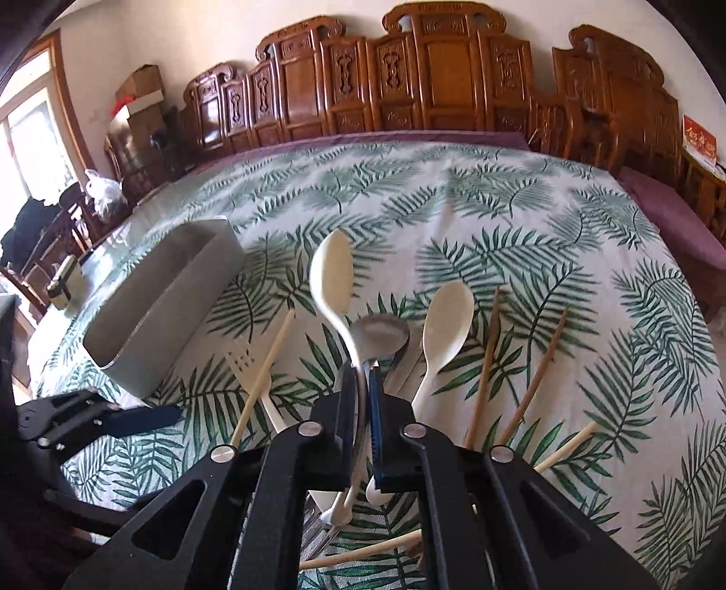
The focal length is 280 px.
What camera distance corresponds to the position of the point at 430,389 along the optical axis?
6.44 inches

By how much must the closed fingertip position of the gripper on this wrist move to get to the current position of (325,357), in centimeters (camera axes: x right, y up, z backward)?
(-2.7, 0.0, -6.7)

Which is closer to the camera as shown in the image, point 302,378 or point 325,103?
point 302,378

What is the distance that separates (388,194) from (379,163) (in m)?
0.14

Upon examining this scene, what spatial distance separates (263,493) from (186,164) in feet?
7.08

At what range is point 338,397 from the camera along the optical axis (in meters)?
0.10

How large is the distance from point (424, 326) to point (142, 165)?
6.623 feet

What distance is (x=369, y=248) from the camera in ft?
0.90

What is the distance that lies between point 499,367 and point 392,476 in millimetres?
132

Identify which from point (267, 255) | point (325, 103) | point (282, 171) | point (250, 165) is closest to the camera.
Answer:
point (267, 255)

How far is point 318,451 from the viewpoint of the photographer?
7.2 cm

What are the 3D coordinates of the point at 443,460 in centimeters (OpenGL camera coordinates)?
(2.2, -4.2, -6.5)

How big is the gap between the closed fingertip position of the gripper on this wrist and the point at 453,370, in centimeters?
7.3

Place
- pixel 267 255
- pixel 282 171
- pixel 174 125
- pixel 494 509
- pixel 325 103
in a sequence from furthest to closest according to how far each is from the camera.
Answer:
1. pixel 174 125
2. pixel 325 103
3. pixel 282 171
4. pixel 267 255
5. pixel 494 509

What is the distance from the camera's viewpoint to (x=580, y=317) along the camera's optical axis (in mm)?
176

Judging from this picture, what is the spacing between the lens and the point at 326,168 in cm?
46.7

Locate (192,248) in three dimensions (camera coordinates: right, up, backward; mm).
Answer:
(-225, 77, -318)

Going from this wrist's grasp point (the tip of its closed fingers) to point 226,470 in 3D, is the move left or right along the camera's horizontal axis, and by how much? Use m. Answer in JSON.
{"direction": "left", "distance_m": 0.036}

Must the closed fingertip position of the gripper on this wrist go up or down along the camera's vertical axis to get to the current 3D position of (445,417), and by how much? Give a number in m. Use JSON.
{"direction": "down", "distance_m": 0.030}

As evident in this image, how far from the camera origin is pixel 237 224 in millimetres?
377

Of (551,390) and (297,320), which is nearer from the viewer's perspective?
(551,390)

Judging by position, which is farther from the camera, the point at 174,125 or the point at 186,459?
the point at 174,125

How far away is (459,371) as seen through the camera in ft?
0.56

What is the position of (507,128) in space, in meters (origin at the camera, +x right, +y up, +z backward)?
(0.583, 0.710, -0.834)

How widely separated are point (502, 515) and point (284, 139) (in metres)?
1.56

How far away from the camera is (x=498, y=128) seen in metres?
0.85

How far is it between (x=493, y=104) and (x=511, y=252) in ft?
3.31
